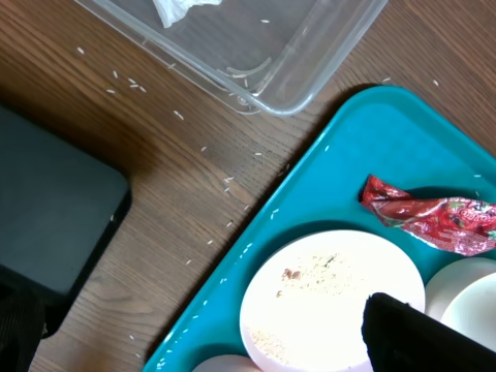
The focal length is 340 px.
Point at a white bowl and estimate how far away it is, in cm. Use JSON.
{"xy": [333, 344], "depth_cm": 36.1}
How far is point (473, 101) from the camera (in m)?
0.307
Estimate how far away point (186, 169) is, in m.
0.315
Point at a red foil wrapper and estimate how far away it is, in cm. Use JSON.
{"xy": [466, 226], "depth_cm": 30.0}
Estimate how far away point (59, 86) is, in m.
0.292
